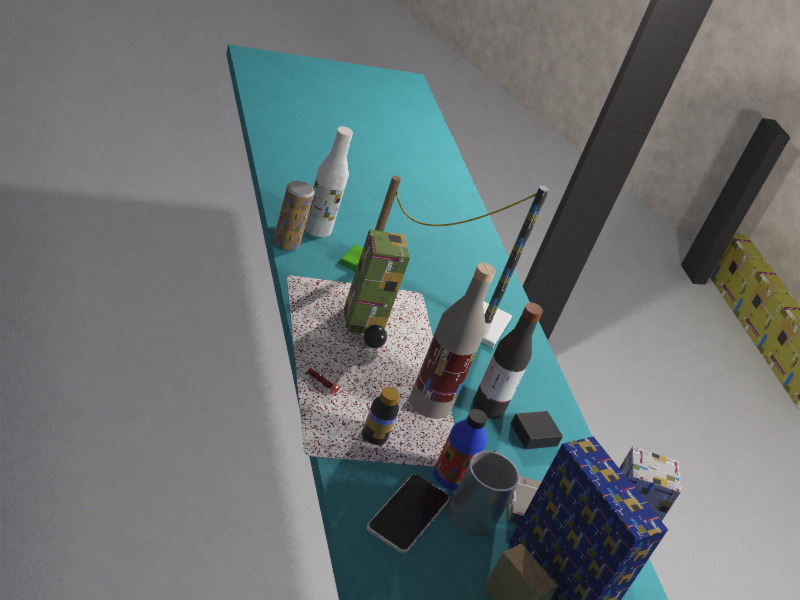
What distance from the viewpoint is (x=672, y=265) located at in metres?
4.260

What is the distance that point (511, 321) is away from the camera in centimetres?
211.9

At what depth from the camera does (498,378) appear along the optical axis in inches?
71.95

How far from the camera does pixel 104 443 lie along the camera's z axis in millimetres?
2771

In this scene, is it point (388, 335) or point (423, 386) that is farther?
point (388, 335)

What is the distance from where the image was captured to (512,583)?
153.7 cm

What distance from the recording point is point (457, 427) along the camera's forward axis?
5.508 ft

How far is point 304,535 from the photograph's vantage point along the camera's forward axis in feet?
8.933

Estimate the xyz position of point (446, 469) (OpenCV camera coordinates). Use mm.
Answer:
(74, 268, 1705)

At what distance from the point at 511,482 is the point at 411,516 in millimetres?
162

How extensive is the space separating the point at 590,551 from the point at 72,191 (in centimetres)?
254.0

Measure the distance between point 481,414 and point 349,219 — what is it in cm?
70.2

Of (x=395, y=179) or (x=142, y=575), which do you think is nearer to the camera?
(x=395, y=179)

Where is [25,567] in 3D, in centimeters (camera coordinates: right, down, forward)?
(-84.5, 60.3, 243.3)

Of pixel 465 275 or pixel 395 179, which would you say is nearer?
pixel 395 179

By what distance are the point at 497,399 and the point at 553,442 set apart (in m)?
0.123

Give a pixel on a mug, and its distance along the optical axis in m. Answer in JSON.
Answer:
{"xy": [480, 500], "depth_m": 1.616}

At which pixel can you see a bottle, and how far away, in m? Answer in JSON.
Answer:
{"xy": [452, 349], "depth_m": 1.745}

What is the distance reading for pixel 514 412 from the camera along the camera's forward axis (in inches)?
75.28
